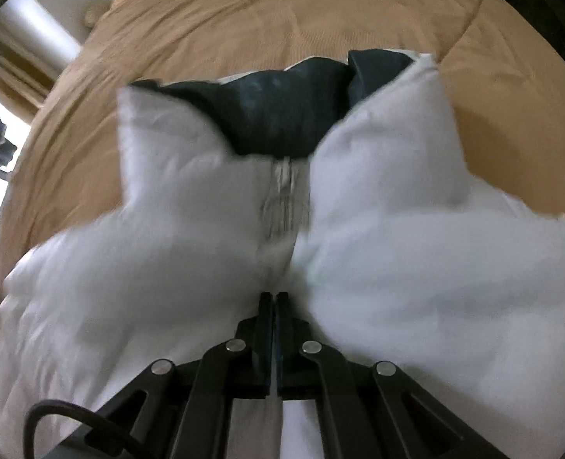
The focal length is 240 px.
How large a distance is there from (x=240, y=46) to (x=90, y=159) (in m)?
0.238

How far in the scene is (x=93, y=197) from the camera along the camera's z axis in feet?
0.697

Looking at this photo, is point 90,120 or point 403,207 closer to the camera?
point 403,207

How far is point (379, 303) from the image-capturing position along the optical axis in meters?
0.095

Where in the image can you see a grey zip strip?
(285,199)

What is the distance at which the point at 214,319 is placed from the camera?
0.115 m

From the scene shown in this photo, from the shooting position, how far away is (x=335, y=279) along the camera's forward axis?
109 mm

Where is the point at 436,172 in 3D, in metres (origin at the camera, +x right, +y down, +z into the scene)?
(0.076, -0.029, 0.098)

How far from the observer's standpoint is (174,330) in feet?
0.354

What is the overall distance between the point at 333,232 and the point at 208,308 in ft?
0.243

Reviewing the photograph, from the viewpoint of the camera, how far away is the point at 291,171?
142 millimetres

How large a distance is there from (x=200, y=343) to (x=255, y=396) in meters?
0.052

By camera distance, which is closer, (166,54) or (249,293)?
(249,293)

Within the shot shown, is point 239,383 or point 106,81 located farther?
point 106,81

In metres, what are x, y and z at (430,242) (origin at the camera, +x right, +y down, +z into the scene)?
(0.065, 0.005, 0.090)

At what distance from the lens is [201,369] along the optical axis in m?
0.062

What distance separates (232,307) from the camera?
0.393 ft

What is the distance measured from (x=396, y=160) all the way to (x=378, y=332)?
0.079m
